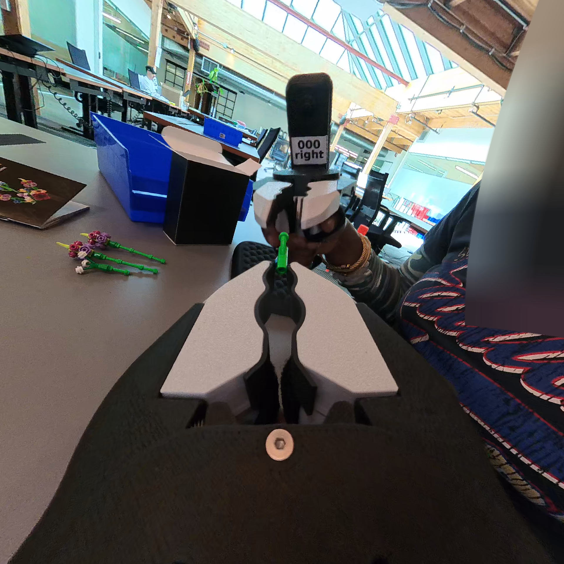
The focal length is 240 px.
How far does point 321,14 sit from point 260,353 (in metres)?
7.156

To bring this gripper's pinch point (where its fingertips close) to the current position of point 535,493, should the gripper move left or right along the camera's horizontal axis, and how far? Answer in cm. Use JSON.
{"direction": "right", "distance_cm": 17.5}

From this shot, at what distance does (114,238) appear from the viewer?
1.026 feet

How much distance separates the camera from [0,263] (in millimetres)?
214

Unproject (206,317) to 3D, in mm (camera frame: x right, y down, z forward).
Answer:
(-28, 13, 88)

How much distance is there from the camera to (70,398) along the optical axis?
0.486ft

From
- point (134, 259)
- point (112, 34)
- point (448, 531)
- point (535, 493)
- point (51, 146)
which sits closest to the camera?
point (448, 531)

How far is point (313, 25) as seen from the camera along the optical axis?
4783mm

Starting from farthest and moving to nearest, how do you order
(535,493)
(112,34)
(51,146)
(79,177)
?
(112,34) > (51,146) > (79,177) > (535,493)

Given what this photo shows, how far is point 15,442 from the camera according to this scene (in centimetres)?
12.3

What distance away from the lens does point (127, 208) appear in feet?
1.207

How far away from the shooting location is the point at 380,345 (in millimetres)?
77

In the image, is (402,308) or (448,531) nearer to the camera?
(448,531)

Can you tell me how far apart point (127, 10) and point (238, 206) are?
7.849 m

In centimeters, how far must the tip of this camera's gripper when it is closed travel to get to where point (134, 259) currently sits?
23.3

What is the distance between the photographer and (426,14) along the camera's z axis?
3.106 metres

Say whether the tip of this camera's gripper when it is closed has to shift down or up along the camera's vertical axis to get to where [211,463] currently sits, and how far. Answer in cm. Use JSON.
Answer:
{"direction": "down", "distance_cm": 4.6}

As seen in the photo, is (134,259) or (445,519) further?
(134,259)

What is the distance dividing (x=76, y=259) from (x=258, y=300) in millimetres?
264

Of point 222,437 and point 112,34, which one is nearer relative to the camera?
point 222,437

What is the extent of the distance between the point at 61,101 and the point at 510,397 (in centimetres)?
369.2

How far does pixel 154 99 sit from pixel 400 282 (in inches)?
207.87

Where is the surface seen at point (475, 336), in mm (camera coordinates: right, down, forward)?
(173, 49, 211)

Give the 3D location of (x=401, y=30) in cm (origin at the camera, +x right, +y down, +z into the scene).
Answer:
(220.9, -462.2, 435.7)

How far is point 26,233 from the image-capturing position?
25.9cm

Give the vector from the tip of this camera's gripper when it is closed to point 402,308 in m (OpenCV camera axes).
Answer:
(0.149, 0.042, 0.147)
